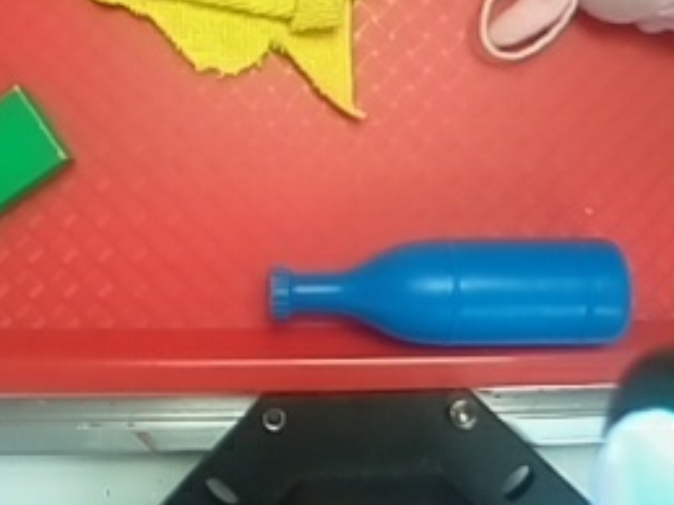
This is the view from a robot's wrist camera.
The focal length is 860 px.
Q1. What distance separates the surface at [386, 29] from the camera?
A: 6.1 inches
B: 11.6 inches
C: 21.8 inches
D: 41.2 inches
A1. B: 11.6 inches

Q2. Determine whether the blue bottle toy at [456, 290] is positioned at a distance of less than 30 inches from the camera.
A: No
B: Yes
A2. B: Yes

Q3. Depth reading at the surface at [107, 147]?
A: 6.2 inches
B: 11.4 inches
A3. B: 11.4 inches

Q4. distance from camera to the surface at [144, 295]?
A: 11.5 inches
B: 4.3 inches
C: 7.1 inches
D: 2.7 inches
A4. A: 11.5 inches

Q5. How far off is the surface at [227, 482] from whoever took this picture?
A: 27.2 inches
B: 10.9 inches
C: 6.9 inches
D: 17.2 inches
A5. B: 10.9 inches

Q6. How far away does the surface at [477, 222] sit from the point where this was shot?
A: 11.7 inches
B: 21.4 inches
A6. A: 11.7 inches

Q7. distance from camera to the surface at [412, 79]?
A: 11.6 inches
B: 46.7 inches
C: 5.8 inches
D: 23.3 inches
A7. A: 11.6 inches

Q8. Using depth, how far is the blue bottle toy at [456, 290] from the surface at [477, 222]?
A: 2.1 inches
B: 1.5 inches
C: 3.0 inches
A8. B: 1.5 inches

